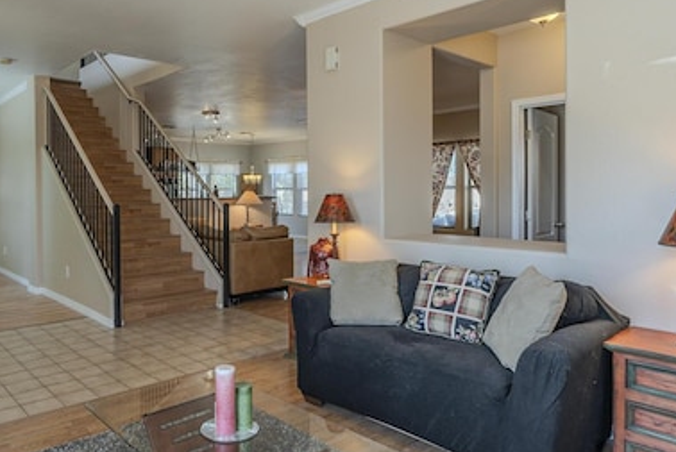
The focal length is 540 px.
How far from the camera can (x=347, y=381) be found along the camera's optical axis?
3.09m

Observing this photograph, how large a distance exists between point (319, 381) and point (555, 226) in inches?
148

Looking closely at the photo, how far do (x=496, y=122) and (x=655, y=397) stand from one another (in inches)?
139

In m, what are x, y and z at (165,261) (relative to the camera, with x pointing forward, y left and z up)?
(5.95, 1.98, -0.40)

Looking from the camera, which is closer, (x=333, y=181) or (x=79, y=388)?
(x=79, y=388)

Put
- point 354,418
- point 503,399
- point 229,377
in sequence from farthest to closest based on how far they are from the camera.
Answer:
1. point 354,418
2. point 503,399
3. point 229,377

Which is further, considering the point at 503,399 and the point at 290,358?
the point at 290,358

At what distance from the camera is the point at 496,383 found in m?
2.56

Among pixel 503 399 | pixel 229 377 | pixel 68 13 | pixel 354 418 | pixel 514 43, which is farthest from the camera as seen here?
pixel 514 43

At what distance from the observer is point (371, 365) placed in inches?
117

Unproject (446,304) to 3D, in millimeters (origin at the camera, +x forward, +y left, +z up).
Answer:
(3161, -574, -424)

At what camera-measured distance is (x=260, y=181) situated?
14782mm

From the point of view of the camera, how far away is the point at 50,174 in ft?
19.6

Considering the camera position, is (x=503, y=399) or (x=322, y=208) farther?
(x=322, y=208)

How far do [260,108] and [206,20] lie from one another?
462 cm

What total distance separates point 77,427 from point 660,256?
3.13m

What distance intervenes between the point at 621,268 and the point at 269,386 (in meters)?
2.15

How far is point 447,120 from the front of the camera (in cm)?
986

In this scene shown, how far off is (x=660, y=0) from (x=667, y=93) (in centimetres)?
46

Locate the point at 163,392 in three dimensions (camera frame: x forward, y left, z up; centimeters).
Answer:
(249, 82, -77)

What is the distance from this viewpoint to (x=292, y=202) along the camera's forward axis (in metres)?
14.9

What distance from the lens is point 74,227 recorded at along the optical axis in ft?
18.2

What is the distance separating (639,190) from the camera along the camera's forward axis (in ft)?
9.71
